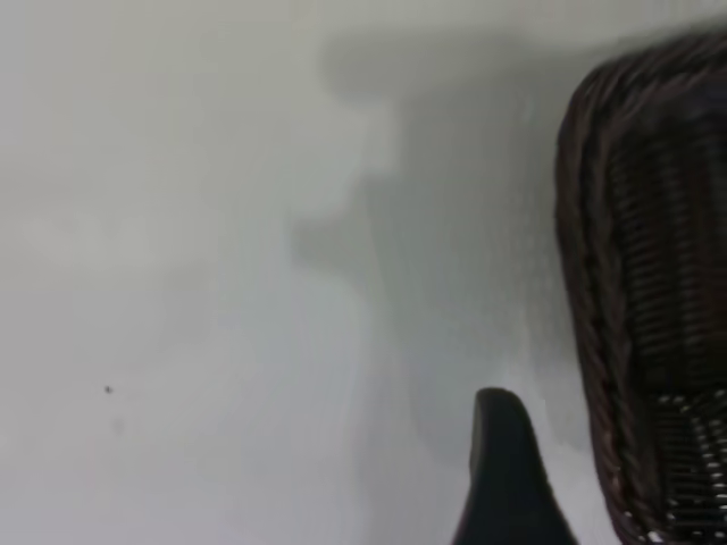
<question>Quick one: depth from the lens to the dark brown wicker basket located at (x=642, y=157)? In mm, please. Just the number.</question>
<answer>327</answer>
